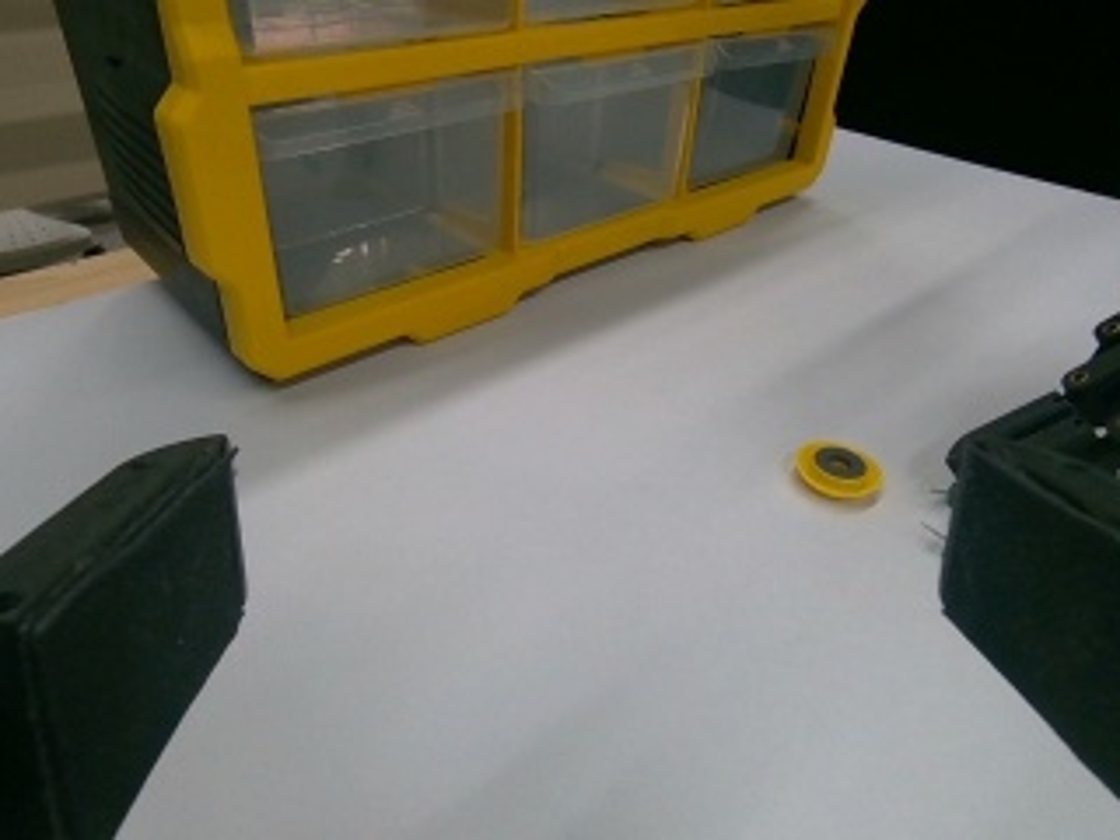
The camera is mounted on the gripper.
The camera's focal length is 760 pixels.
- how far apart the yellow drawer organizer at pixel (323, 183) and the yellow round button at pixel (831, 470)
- 21.2 cm
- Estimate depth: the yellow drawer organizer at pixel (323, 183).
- 28.5 cm
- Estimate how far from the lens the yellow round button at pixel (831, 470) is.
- 26.5 cm
